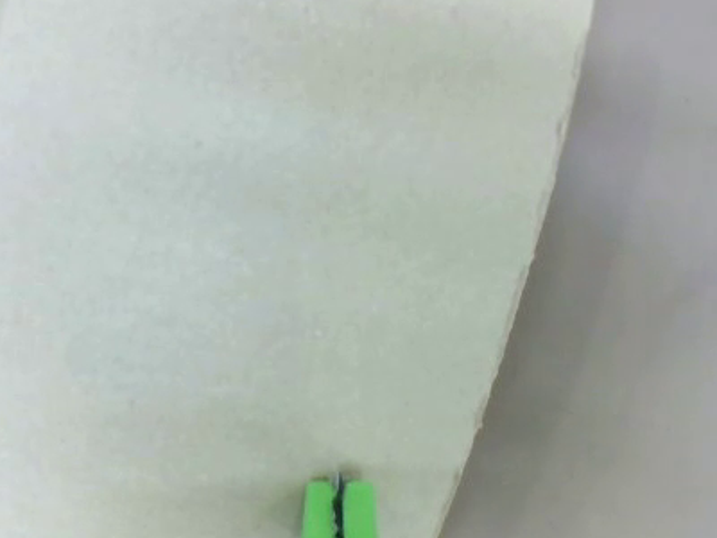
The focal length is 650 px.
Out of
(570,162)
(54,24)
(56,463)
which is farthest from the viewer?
(570,162)

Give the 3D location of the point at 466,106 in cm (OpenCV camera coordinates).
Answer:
(2.1, -3.1, 11.7)

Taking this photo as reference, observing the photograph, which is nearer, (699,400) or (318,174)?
(318,174)

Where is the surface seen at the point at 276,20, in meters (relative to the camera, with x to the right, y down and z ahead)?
(-0.014, -0.044, 0.107)

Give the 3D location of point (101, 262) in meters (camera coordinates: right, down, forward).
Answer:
(-0.048, -0.002, 0.112)

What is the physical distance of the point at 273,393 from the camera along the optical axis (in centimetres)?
12.6

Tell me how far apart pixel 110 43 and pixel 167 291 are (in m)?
0.047

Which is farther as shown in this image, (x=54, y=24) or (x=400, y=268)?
(x=400, y=268)

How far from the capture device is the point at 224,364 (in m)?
0.122

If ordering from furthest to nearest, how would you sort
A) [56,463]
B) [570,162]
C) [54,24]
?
[570,162]
[56,463]
[54,24]

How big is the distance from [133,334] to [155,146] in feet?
0.119

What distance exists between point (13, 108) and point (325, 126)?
5.8cm

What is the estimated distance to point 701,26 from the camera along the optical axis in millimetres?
175

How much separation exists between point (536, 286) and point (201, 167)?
0.124 m

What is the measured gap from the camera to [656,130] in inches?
7.25

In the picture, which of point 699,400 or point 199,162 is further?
point 699,400

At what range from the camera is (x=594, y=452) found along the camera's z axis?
8.13 inches

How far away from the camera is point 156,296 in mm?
116

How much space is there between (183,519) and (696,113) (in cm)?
18.8

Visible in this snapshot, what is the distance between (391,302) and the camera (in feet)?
0.411

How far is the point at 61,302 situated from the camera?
0.370 feet

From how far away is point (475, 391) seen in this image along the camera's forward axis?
134 millimetres

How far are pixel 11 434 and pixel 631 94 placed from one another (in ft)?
0.635
